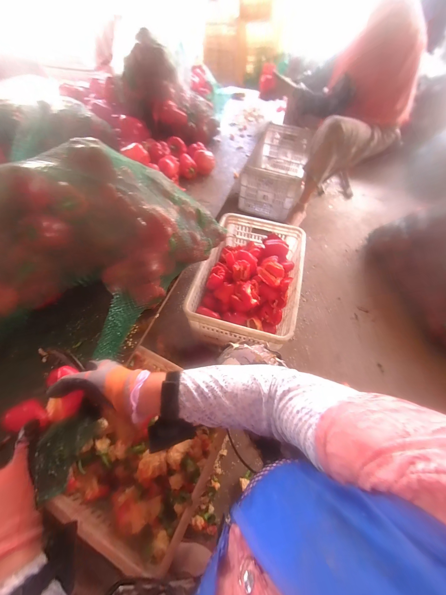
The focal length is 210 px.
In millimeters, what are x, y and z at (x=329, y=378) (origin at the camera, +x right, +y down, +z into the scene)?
(428, 325, 868)

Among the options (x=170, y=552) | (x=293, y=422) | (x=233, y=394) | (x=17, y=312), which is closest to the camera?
(x=293, y=422)

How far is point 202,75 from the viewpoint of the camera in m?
1.213

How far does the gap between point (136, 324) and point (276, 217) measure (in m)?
1.090

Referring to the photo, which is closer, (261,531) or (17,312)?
(261,531)

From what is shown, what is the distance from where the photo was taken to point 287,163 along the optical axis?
152.1 cm

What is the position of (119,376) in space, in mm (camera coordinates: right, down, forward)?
(-162, 124, 336)

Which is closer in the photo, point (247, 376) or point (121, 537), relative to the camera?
point (247, 376)

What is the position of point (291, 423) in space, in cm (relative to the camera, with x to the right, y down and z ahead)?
(8.4, 15.5, 26.5)

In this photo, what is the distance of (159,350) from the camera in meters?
0.875

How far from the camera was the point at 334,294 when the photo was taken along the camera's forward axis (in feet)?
3.686

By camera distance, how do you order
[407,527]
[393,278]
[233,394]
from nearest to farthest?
[407,527]
[233,394]
[393,278]

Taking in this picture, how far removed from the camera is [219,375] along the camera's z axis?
0.331m

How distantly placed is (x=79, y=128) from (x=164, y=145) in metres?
0.305

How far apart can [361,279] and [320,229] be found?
36.3 centimetres

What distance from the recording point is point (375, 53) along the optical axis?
0.925m

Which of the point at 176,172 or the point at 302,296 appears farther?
the point at 302,296

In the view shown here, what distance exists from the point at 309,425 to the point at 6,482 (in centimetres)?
38.2

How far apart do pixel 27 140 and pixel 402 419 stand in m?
1.110

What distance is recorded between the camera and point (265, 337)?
646mm

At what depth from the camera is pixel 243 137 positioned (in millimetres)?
1110

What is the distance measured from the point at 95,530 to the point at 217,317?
592 millimetres

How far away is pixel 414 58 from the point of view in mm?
860
